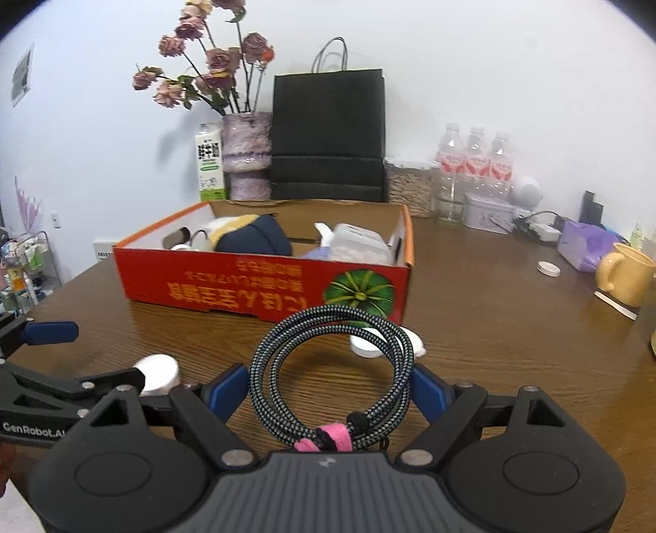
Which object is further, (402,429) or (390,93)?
(390,93)

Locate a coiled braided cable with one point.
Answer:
(331,371)

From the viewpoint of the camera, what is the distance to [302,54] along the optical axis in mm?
596

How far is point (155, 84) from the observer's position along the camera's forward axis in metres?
0.70

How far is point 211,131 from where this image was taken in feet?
2.18

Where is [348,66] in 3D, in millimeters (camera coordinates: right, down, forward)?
(47, -563, 594)

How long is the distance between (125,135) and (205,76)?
58.6 cm

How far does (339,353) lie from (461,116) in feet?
2.17

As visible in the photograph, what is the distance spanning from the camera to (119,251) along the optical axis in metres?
0.29

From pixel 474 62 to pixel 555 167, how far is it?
13.10 inches

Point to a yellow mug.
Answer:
[625,278]

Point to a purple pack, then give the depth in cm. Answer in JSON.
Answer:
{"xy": [589, 246], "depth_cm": 39.5}

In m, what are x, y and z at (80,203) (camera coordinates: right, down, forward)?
(-1.137, -0.424, 0.999)

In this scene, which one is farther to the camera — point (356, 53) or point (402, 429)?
point (356, 53)

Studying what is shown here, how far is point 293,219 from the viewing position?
0.47 metres

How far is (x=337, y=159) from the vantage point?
2.019 feet

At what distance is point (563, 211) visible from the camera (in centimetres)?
61.8

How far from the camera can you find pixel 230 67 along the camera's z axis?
486mm

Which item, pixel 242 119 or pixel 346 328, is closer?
pixel 346 328

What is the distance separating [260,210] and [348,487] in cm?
47.5
